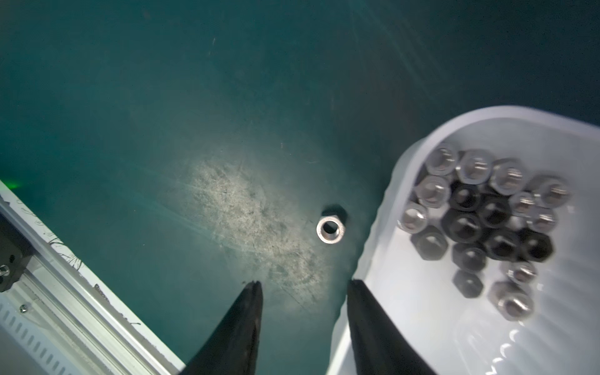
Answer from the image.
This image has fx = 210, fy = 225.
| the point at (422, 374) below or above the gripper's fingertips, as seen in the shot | below |
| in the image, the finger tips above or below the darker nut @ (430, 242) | below |
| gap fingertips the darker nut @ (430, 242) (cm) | 13.8 |
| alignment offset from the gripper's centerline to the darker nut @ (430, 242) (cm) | 11.0 to the right, 3.3 down |
